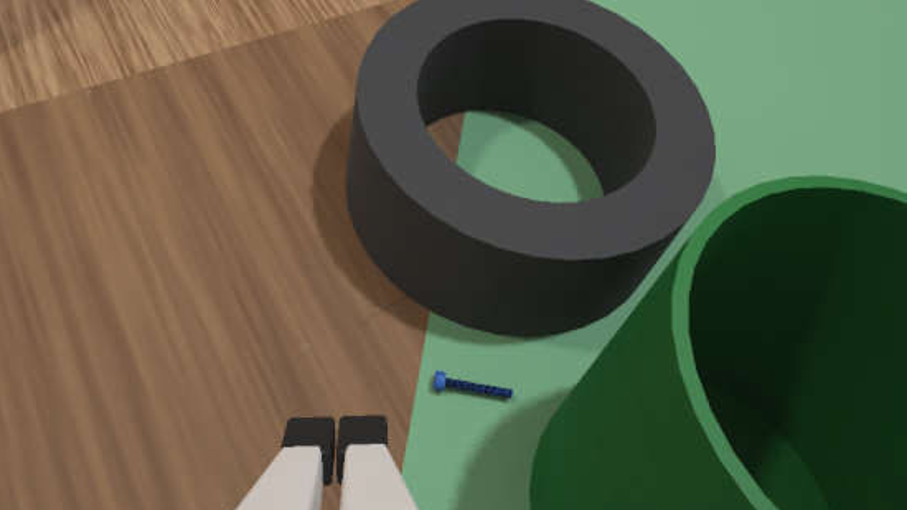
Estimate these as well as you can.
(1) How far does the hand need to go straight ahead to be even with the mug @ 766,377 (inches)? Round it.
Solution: About 2 inches.
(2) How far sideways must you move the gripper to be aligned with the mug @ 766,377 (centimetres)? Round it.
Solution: Roughly 12 centimetres to the right for the mug @ 766,377.
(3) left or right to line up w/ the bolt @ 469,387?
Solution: Easy: right.
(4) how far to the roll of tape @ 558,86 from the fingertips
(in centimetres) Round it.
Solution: 16 centimetres.
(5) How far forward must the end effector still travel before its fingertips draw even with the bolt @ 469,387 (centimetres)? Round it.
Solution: 6 centimetres ahead.
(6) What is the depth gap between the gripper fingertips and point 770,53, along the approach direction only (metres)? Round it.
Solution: That'd be 0.19 metres.
